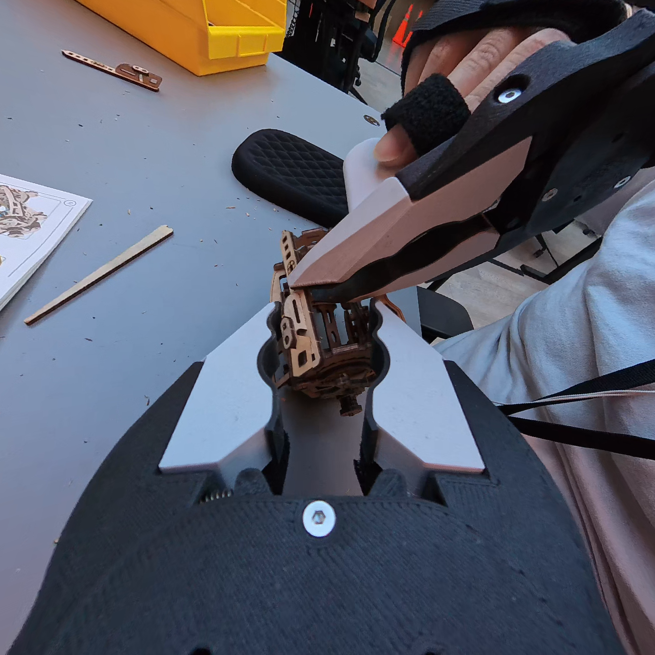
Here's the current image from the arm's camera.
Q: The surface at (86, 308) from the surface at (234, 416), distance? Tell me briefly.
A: roughly 14.4 centimeters
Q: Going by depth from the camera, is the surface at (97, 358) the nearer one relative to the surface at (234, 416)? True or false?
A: False
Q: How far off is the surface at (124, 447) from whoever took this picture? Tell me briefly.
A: 6.7 centimeters from the camera.
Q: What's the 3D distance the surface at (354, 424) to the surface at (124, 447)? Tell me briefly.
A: Somewhere around 13.5 centimeters.
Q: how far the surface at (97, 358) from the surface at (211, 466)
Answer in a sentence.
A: I get 12.7 centimeters.
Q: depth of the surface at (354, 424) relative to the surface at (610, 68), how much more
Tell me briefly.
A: 10.3 centimeters, approximately.
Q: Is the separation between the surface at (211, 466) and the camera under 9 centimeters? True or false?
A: True
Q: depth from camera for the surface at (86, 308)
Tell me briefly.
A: 15.7 centimeters or so.
